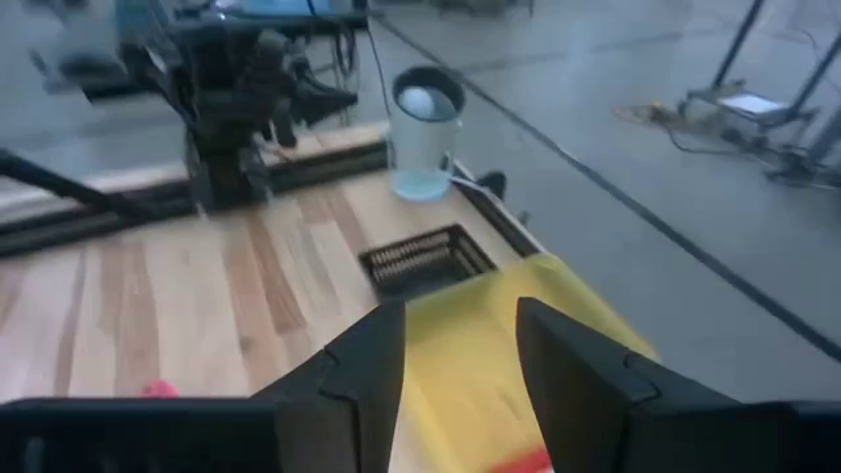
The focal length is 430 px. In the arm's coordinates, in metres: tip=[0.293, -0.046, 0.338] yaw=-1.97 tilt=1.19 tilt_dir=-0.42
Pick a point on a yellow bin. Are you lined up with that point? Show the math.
Yellow bin: at (465, 396)
Spot straight below the gripper: below the picture
Gap right in the picture ~ 0.056 m
Gap up in the picture ~ 0.166 m
Picture right, in the arm's axes = (cos(yaw), sin(yaw)) = (cos(-1.97), sin(-1.97)) = (-0.389, -0.921)
Picture up, in the arm's axes = (-sin(yaw), cos(yaw)) = (0.921, -0.389)
Move = gap right * picture right + gap up * picture up = 0.056 * (-0.389, -0.921) + 0.166 * (0.921, -0.389) = (0.131, -0.116) m
Target = tip + move = (0.293, -0.046) + (0.131, -0.116) = (0.424, -0.162) m
Length of the move = sqrt(0.131**2 + (-0.116)**2) = 0.175 m
Lined up (within 0.02 m)? 0.175 >= 0.02, so no
